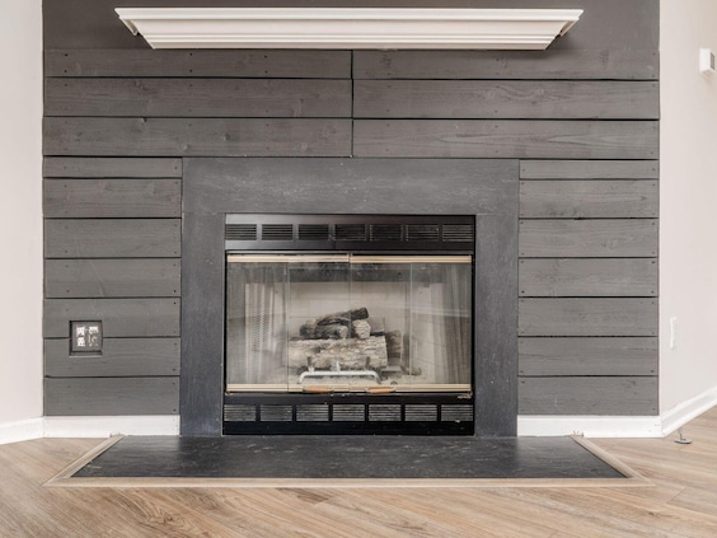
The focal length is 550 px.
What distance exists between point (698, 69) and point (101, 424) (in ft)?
10.2

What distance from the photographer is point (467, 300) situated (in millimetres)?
2304

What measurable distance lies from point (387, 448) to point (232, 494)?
2.10 ft

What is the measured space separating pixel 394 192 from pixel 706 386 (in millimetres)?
1845

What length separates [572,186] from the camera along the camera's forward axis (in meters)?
2.28

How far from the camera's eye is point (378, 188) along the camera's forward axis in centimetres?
225

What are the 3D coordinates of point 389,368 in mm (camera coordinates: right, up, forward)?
(130, -416, 2302)

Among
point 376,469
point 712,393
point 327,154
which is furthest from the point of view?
point 712,393

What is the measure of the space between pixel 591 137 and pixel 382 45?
941 millimetres

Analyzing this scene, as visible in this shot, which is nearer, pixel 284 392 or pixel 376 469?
pixel 376 469

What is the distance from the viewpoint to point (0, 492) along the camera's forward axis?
167 centimetres

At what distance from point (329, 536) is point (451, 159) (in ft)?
4.91

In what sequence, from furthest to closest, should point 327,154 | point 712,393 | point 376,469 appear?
1. point 712,393
2. point 327,154
3. point 376,469

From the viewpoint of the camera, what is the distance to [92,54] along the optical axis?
220 cm

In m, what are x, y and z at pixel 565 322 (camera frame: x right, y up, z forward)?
(0.85, -0.22, 2.28)

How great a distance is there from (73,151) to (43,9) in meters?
0.59

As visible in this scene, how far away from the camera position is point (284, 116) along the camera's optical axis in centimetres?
224

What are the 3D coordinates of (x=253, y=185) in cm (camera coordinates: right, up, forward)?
(-43, 34, 224)

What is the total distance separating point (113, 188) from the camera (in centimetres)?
222

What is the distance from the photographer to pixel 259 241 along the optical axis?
2.25 metres

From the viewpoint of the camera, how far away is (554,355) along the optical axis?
228cm

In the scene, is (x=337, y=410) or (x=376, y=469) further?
(x=337, y=410)
